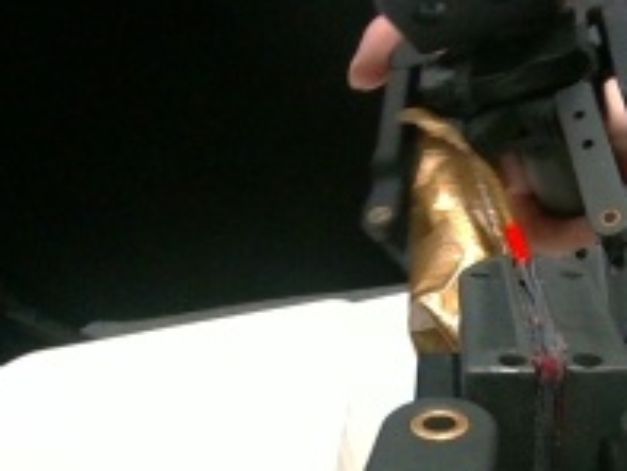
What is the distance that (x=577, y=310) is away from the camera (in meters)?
0.09

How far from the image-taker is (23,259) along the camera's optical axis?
135.9cm

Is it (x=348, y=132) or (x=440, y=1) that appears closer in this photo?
(x=440, y=1)

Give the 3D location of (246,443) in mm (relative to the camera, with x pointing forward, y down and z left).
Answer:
(373, 111, 34)

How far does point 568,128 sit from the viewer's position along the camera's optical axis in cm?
17.7

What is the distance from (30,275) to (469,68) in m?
1.30

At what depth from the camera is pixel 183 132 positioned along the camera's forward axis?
1108 mm

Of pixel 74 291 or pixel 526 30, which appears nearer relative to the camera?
pixel 526 30

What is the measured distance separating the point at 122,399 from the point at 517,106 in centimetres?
32.5

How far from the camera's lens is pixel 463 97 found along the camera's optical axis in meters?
0.20

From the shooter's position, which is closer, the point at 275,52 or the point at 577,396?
the point at 577,396

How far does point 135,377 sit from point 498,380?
0.39 m

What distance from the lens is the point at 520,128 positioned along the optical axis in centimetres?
20.6

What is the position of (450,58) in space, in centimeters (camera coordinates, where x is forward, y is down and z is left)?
(21.2, -5.4, -4.2)

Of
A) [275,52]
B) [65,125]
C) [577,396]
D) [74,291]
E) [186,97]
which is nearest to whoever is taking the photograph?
[577,396]

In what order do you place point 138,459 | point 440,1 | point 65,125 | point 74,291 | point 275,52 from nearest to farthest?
point 440,1, point 138,459, point 275,52, point 65,125, point 74,291

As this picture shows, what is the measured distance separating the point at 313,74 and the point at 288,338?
65.1 cm

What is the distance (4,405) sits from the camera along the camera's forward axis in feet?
1.45

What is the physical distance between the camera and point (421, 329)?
15.7 cm

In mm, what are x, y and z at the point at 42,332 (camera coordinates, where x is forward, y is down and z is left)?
(1450, 192, 512)

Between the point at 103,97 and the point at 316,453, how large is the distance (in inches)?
34.81

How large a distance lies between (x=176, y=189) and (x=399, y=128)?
984mm

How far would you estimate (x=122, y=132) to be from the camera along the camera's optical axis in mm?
1143
